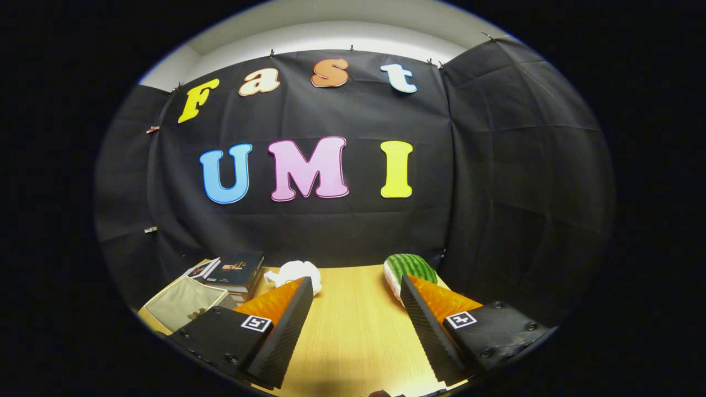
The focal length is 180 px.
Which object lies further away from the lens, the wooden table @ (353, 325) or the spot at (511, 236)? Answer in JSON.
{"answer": "spot at (511, 236)"}

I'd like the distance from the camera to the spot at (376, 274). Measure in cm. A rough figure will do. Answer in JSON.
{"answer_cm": 64}

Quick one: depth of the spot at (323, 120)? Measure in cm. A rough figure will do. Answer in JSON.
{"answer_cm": 76}

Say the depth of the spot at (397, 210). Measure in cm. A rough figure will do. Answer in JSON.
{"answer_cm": 89}

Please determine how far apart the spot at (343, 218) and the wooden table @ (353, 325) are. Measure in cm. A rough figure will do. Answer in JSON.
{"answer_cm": 56}

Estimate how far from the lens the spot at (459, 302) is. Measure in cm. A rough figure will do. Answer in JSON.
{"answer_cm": 8}

